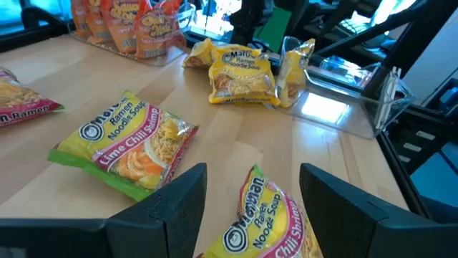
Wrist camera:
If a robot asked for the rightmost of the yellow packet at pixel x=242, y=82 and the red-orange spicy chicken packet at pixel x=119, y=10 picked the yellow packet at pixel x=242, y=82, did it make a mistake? no
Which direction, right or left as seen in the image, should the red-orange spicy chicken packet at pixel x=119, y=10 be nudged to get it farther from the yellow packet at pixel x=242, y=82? left
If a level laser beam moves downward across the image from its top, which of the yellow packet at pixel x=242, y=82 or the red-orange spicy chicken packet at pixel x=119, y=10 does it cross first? the red-orange spicy chicken packet
